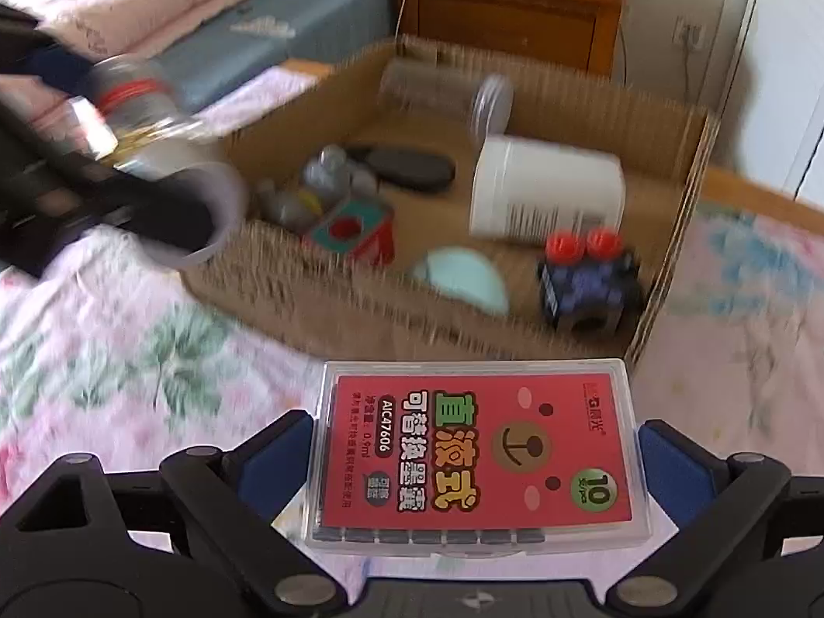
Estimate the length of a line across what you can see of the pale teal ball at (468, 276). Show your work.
Actual size ≈ 4.4 cm
Opposite edges: (422, 259), (506, 291)
Apparent size = sqrt((506 - 422)^2 + (291 - 259)^2) = 90 px
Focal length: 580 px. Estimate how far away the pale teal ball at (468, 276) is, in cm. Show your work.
Depth = focal length * actual size / apparent size = 580 * 4.4 / 90 = 28.4 cm
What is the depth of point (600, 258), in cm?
28.5
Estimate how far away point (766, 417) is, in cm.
27.2
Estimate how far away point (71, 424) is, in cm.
24.6
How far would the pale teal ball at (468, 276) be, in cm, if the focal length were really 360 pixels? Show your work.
Depth = focal length * actual size / apparent size = 360 * 4.4 / 90 = 17.6 cm
